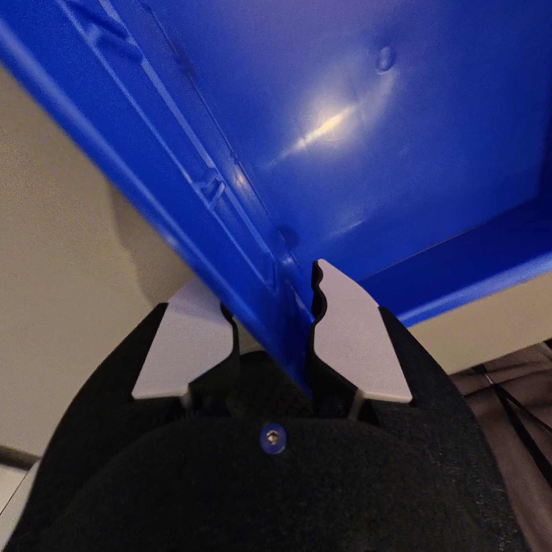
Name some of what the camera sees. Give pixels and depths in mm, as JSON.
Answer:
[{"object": "desk", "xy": [59, 209], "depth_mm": 147}, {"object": "bin", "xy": [328, 89], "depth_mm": 127}]

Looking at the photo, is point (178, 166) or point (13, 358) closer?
point (178, 166)

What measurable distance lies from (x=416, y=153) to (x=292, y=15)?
0.10 meters

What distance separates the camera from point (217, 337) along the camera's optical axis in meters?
0.08

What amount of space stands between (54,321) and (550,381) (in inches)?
23.83

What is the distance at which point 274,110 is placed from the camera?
0.427 feet

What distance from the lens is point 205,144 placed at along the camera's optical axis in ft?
0.34

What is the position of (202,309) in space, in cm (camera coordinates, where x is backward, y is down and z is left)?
(-9.0, 1.3, 2.8)

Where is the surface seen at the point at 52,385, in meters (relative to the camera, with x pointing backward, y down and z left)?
(-0.237, 0.112, 0.229)

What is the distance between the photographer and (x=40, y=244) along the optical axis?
0.16 metres

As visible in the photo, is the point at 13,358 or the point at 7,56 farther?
the point at 13,358

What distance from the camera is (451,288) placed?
15.9 centimetres

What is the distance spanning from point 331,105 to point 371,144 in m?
0.03

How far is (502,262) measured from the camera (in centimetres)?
15.4

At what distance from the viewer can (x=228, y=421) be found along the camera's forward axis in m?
0.05

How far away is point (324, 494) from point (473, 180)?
0.21 meters

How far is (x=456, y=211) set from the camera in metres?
0.17

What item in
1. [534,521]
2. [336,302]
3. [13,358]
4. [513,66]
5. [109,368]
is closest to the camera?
[109,368]
